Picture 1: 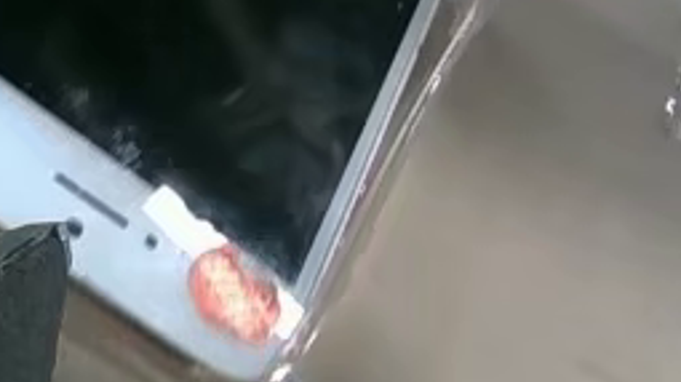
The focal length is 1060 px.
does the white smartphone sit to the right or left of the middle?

left

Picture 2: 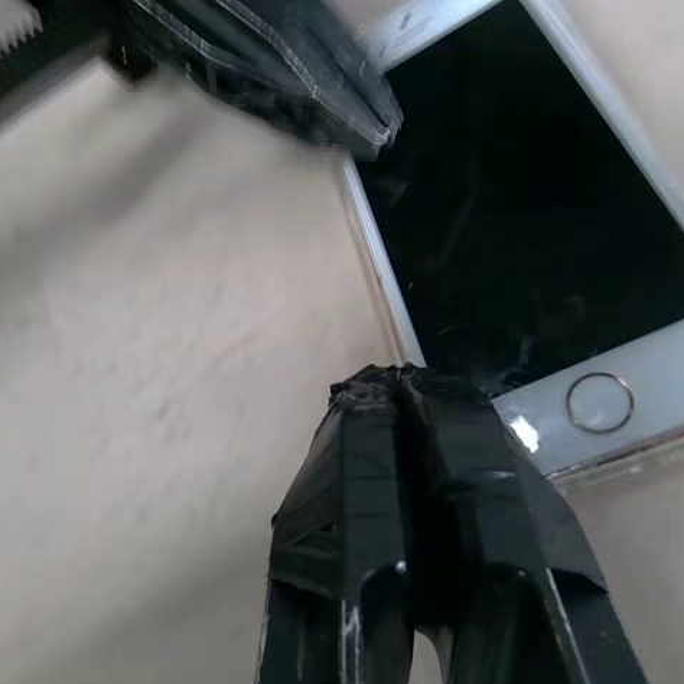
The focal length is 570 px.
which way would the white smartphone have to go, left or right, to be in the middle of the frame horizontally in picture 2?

left

